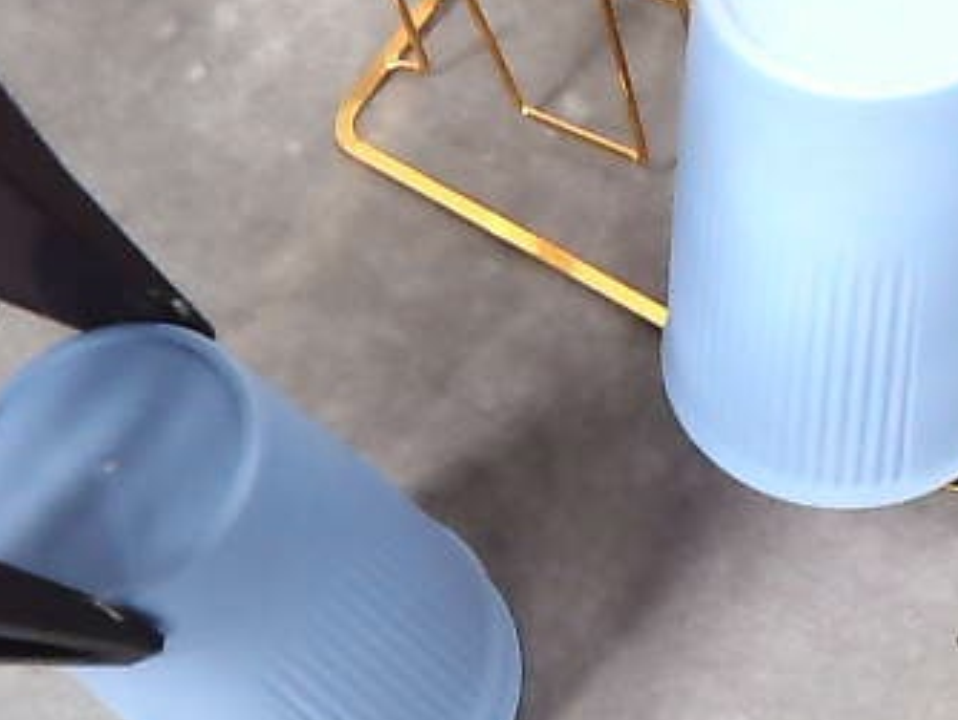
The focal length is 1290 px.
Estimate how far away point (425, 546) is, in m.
0.262
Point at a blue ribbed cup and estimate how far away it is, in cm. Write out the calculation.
Pixel: (331, 687)
Opposite edges: (124, 719), (355, 456)
Size in pixels = √((355 - 124)² + (719 - 456)²) = 350 px
Actual size ≈ 6.5 cm
Depth = focal length · actual size / size in pixels = 1290 · 6.5 / 350 = 24.0 cm
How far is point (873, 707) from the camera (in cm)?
30.3
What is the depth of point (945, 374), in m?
0.236
